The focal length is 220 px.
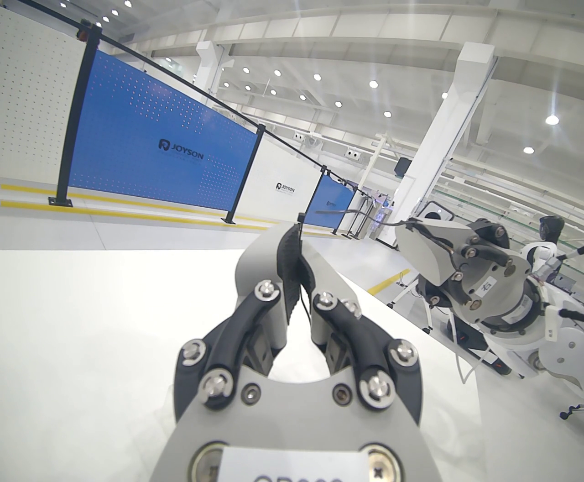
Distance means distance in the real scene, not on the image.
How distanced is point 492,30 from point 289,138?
4.342 m

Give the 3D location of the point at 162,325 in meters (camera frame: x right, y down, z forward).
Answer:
(-0.171, 0.108, 0.269)

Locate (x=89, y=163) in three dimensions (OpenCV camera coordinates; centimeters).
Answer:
(-148.2, -55.0, 146.7)

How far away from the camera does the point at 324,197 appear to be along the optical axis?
378.3cm

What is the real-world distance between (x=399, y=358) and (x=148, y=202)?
239.7 cm

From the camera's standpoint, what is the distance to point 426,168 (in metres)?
3.443

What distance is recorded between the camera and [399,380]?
64 millimetres

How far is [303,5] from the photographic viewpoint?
3.633 meters

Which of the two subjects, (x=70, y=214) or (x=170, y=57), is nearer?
(x=70, y=214)

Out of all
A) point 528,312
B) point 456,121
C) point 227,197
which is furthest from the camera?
point 456,121

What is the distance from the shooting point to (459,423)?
1.021ft

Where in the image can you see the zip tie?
(301, 219)

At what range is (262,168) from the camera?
103.05 inches

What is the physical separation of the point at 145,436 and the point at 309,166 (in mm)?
3264

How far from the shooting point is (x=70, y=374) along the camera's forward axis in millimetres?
177

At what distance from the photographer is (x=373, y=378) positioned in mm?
62

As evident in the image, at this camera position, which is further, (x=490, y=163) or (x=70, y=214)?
(x=490, y=163)
